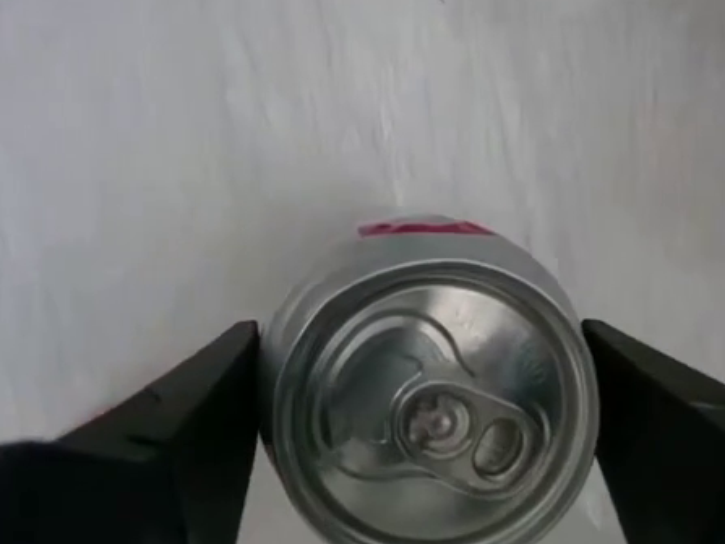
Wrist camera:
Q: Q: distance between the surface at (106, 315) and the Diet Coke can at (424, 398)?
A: Roughly 6.5 inches in a straight line.
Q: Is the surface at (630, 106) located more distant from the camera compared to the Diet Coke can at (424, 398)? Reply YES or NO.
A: YES
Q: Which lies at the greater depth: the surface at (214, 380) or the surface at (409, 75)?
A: That would be the surface at (409, 75).
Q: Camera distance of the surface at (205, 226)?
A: Depth: 8.1 inches.
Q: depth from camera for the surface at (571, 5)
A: It's roughly 7.9 inches from the lens.
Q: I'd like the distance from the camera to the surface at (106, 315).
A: 8.2 inches.
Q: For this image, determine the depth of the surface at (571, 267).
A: The camera is 8.3 inches from the surface at (571, 267).
